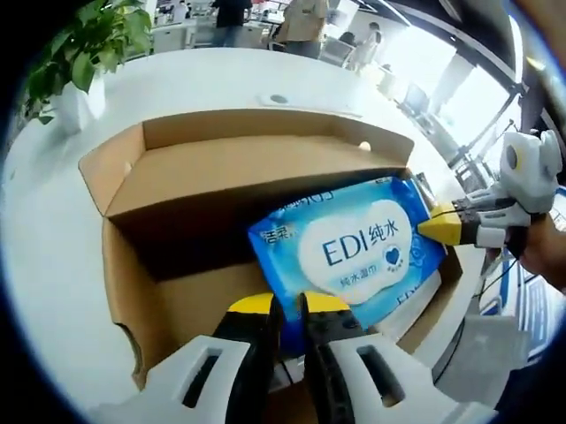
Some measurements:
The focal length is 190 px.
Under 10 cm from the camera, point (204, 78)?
no
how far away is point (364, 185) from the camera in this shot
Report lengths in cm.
15.5
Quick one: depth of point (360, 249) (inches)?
5.3
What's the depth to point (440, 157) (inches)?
22.7
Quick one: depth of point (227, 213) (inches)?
4.9
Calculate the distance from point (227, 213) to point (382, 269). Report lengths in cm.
12.5
